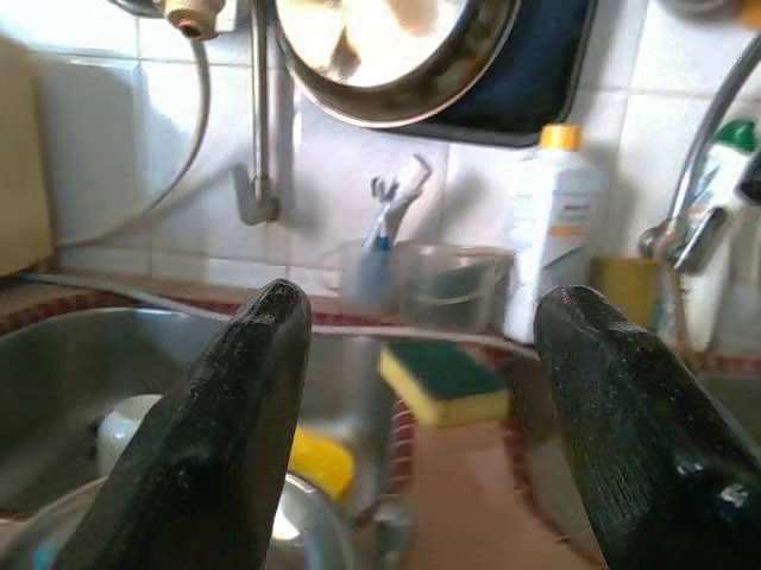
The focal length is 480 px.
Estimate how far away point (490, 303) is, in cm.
51.8
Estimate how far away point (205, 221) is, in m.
0.623
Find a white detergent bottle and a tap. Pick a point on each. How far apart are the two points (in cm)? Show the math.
White detergent bottle: pixel (559, 190), depth: about 47.2 cm
Tap: pixel (667, 242), depth: about 53.1 cm
Difference across the image: about 15.1 cm
Depth difference = 53.1 - 47.2 = 5.9 cm
Distance = sqrt(difference across the image^2 + depth difference^2) = sqrt(15.1^2 + 5.9^2) = 16.2 cm
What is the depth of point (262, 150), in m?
0.565
